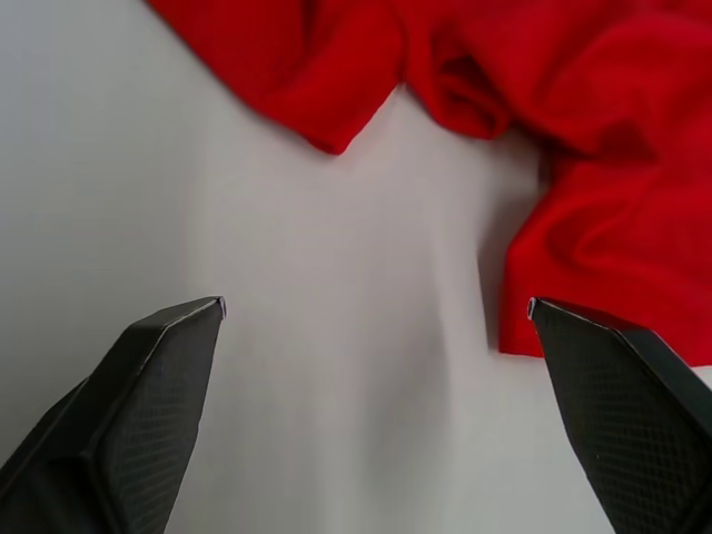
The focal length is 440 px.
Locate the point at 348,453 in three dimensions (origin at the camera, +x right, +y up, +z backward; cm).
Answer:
(-0.2, -5.1, -11.8)

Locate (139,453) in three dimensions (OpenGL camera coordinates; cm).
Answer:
(-3.1, -2.7, -6.2)

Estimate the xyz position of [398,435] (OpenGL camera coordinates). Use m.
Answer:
(0.012, -0.049, -0.124)

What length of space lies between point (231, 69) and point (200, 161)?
0.03m

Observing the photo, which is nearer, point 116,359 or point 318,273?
point 116,359

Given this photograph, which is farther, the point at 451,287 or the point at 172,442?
the point at 451,287

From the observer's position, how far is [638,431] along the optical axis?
0.06 metres

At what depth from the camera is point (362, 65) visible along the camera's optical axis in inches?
5.66

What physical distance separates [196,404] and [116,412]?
0.03 m

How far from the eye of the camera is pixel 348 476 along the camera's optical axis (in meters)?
0.12

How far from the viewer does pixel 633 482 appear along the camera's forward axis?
0.07m

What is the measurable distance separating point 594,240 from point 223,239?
0.421 ft

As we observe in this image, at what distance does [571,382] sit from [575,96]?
0.12 metres

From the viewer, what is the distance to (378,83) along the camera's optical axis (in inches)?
5.78

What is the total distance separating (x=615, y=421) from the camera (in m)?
0.07

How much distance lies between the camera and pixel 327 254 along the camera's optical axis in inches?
5.10

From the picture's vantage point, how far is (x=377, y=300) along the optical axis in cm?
13.1

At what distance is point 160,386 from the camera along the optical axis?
0.07 meters

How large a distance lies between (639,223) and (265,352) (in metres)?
0.15

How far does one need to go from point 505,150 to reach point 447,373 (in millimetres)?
87

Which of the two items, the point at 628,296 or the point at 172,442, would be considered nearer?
the point at 172,442
